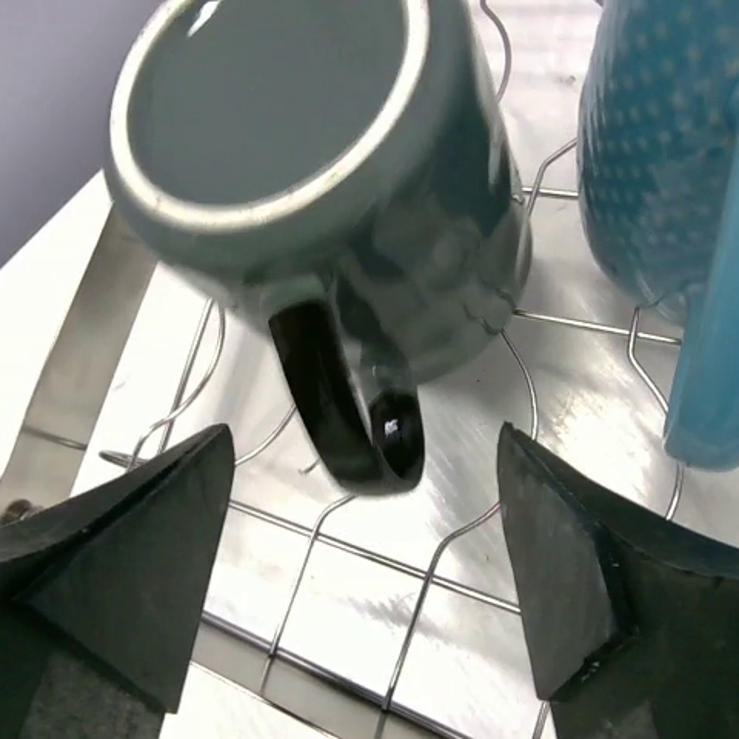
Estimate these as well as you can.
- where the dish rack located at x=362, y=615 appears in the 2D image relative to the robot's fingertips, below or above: below
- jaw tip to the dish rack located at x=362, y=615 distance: 10 cm
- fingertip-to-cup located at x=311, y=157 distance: 7 cm
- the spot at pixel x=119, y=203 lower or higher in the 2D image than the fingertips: higher
